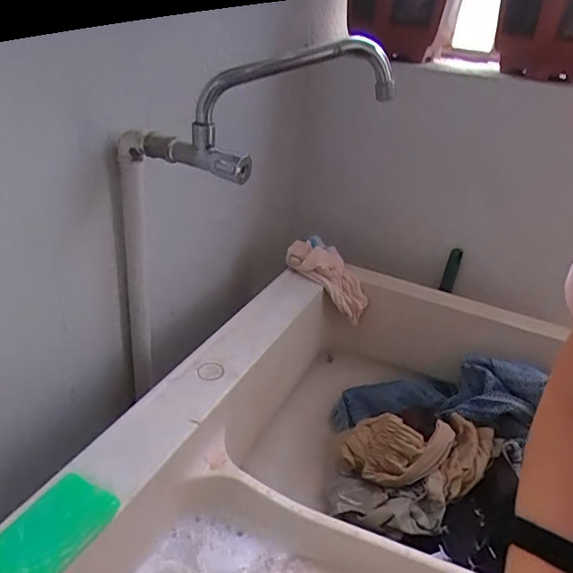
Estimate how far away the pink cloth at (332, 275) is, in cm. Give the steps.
Edge pixels: (293, 242), (367, 306)
Actual span ≈ 17.8 cm
Span in pixels = sqrt((367 - 293)^2 + (306 - 242)^2) = 98 px
Focal length ≈ 500 px
Depth = focal length * actual span / span in pixels = 500 * 17.8 / 98 = 90.8 cm
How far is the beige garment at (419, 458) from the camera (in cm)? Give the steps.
Edge pixels: (340, 434), (486, 469)
Actual span ≈ 21.4 cm
Span in pixels = sqrt((486 - 340)^2 + (469 - 434)^2) = 150 px
Depth = focal length * actual span / span in pixels = 500 * 21.4 / 150 = 71.3 cm
